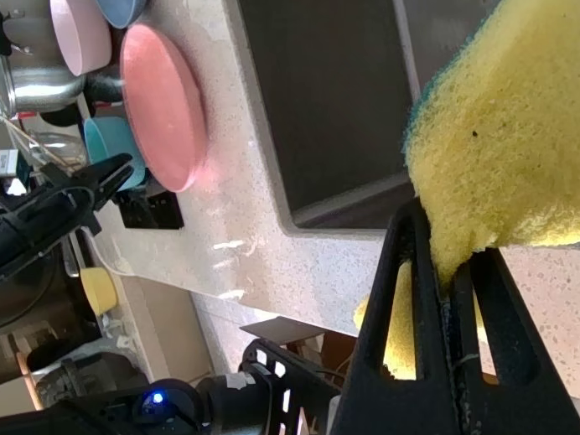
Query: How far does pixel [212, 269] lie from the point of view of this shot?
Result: 773 millimeters
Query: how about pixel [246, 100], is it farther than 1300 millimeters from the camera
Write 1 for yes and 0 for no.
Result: 0
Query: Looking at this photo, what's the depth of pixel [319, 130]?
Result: 607 millimeters
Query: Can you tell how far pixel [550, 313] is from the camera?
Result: 311 millimeters
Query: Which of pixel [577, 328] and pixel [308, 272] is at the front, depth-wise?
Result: Pixel [577, 328]
